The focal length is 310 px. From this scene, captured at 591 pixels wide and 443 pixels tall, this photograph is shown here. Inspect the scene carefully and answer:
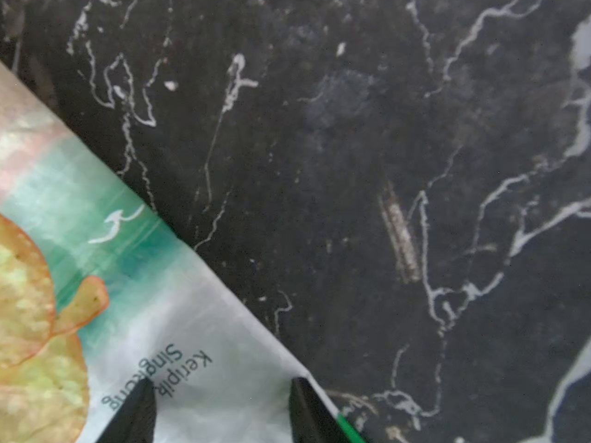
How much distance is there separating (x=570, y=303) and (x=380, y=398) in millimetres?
62

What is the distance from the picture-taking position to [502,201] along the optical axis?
0.107 m

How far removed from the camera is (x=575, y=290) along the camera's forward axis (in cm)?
11.5

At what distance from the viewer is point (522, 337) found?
0.369 feet

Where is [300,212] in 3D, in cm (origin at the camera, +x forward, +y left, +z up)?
(9.5, 0.0, 0.3)

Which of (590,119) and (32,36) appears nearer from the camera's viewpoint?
(32,36)

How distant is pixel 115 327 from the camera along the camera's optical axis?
80mm

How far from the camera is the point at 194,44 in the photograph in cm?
8.4

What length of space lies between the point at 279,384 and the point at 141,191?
0.068 m

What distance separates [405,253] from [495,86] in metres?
0.051

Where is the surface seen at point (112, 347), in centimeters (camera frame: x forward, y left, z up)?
(8.0, 5.2, -3.4)

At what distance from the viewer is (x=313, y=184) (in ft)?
0.312

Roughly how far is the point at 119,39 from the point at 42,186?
4.5 centimetres

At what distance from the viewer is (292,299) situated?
0.097 metres

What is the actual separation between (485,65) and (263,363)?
0.335 feet

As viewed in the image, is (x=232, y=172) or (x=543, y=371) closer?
(x=232, y=172)

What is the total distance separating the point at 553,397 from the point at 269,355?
88mm

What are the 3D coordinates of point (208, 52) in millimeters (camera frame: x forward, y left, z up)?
(85, 25, 45)

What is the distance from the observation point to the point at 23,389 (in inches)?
2.93

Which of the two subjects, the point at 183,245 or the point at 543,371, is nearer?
the point at 183,245

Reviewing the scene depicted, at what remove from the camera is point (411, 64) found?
0.322 feet
